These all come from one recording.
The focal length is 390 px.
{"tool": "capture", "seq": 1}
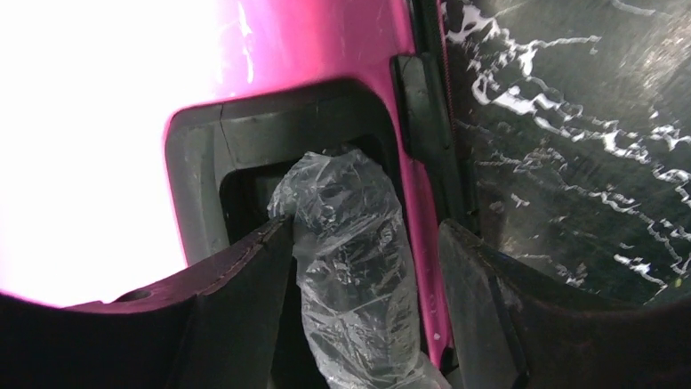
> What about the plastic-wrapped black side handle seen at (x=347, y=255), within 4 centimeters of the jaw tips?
Yep
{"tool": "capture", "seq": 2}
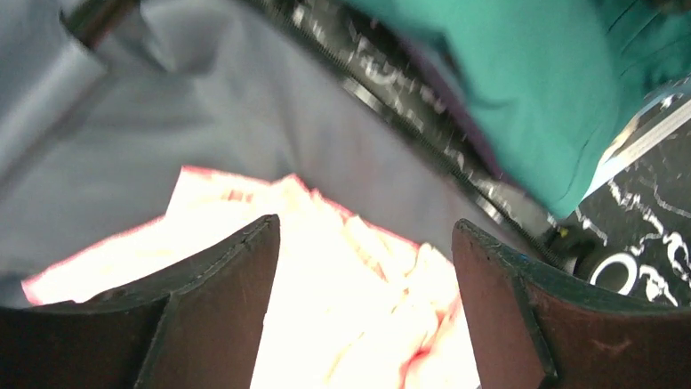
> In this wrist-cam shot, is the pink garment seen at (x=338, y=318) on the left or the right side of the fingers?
Left
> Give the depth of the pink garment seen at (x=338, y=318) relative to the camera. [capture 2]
32.6 centimeters
